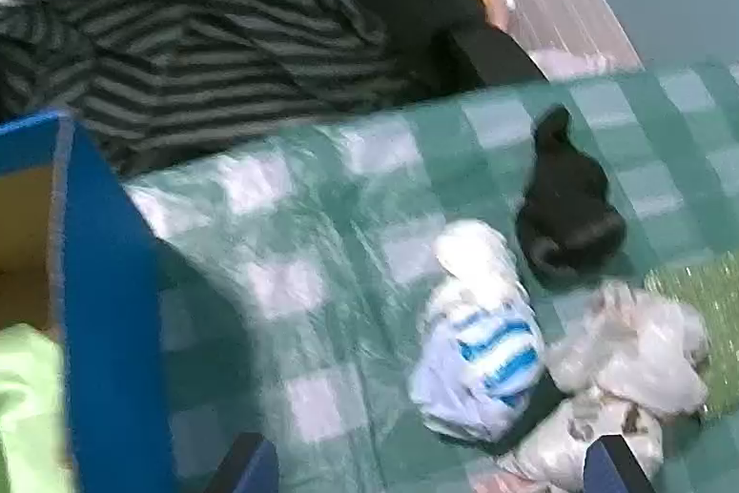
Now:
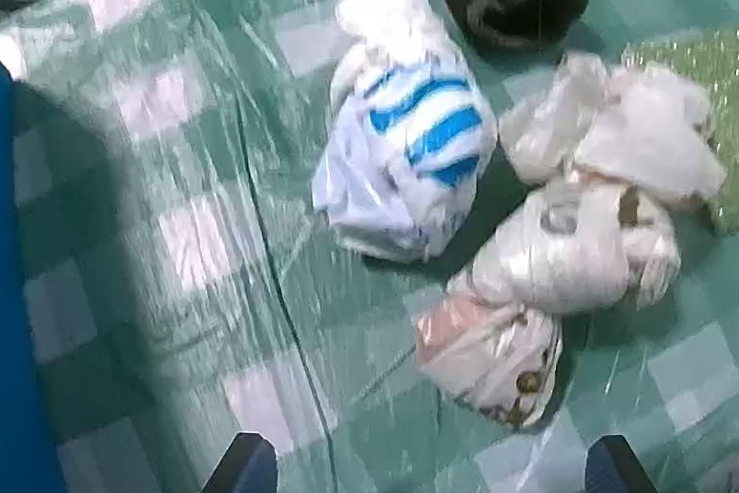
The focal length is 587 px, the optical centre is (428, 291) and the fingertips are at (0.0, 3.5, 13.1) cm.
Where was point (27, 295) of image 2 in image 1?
[171, 424]
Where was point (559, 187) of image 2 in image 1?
[584, 400]
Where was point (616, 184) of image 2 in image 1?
[624, 402]
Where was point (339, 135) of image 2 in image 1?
[433, 350]
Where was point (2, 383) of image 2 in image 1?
[149, 491]
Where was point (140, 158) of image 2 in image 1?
[272, 334]
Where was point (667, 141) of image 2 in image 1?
[665, 370]
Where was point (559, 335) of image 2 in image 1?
out of view
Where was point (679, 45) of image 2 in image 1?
[692, 269]
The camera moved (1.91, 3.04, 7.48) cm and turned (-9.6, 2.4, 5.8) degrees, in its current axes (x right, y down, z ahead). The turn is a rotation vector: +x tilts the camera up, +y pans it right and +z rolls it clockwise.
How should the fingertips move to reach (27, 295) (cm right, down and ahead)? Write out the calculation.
In image 1: (171, 424)
Lens distortion: too large to triangulate
Depth by eye ≈ 17.2 cm
Right of the camera ≈ -14.2 cm
Down from the camera ≈ 0.1 cm
Offset = (right, down, depth) - fingertips = (-14.2, 0.1, 17.2) - (0.0, 3.5, 13.1) = (-14.2, -3.4, 4.1) cm
Is that point where the fingertips would close? no
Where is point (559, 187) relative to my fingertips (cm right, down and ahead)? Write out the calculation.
In image 1: (584, 400)
Lens distortion: too large to triangulate
Depth by eye ≈ 16.8 cm
Right of the camera ≈ 3.9 cm
Down from the camera ≈ -3.1 cm
Offset = (right, down, depth) - fingertips = (3.9, -3.1, 16.8) - (0.0, 3.5, 13.1) = (3.9, -6.6, 3.7) cm
Is that point where the fingertips would close? no
